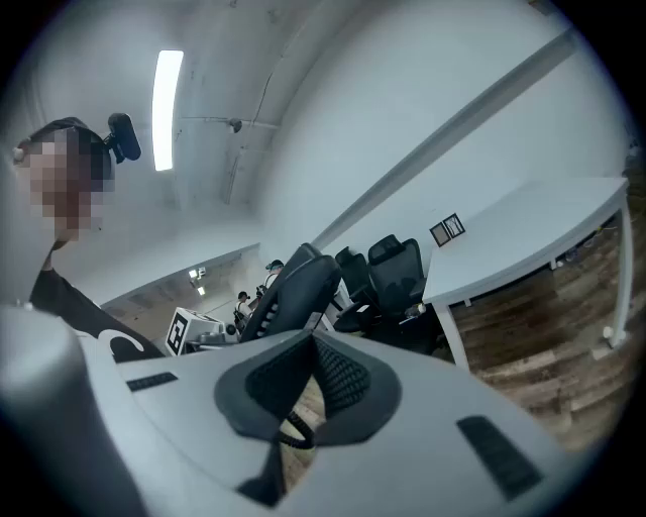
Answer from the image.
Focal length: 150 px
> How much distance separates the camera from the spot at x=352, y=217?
1.62 m
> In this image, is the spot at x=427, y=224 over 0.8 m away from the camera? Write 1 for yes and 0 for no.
1
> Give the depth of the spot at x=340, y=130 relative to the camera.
1.21 m
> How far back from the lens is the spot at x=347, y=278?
1.82 m
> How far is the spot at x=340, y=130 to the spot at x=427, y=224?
1.18 m
